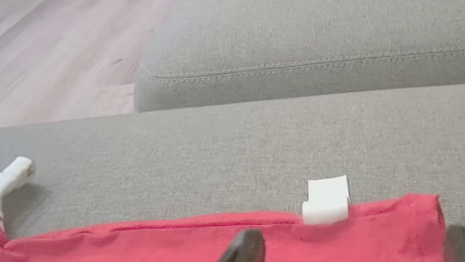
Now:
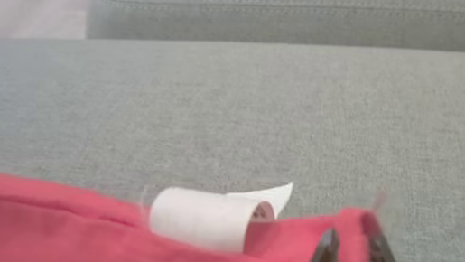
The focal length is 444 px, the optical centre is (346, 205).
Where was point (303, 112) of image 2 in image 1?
[334, 148]
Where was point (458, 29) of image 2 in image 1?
[450, 65]
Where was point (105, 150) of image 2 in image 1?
[188, 193]
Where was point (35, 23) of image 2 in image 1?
[72, 101]
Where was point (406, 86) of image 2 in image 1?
[412, 118]
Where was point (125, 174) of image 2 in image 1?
[208, 209]
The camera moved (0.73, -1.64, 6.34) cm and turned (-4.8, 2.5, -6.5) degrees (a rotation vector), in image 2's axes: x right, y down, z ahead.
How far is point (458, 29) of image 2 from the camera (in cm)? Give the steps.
Match in image 1: (450, 65)
Lens distortion: small
With the camera's turn undone = (450, 65) rotated by (4.8, -2.5, 6.5) degrees = (450, 37)
Parallax in x = 450 - 458 = -8 px, too small to triangulate
Depth by eye ≈ 42.2 cm
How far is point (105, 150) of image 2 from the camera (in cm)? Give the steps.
Match in image 1: (188, 193)
Lens distortion: small
With the camera's turn undone = (188, 193) rotated by (4.8, -2.5, 6.5) degrees = (169, 136)
Parallax in x = 169 - 105 = 64 px
Pixels from centre = 169 - 346 = -177 px
Depth = (focal length × move right - pixels from centre × move ahead) / parallax = (444 × 0.73 - (-177) × 6.34) / 64 = (324.12 - (-1122.18)) / 64 = 1446.3 / 64 = 22.6 cm
